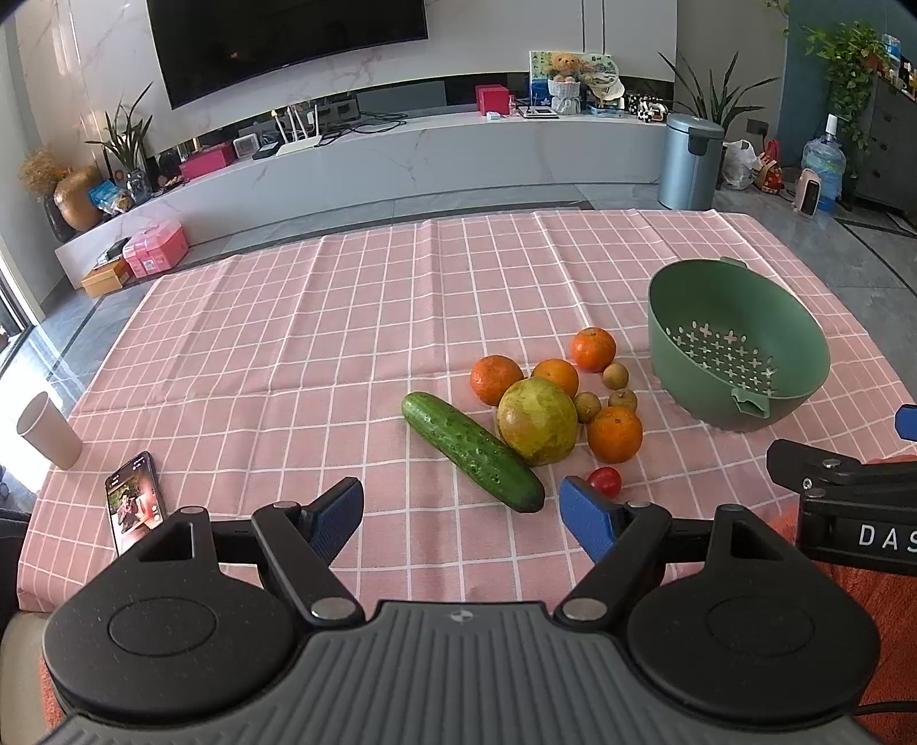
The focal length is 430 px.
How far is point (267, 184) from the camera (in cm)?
159.1
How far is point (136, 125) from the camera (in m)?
1.36
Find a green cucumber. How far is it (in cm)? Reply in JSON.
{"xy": [457, 435], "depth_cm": 32.9}
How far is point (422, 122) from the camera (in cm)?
159.9
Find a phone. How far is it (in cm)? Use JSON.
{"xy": [132, 490], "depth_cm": 33.6}
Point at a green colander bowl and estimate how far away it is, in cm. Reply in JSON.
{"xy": [737, 350], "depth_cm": 41.1}
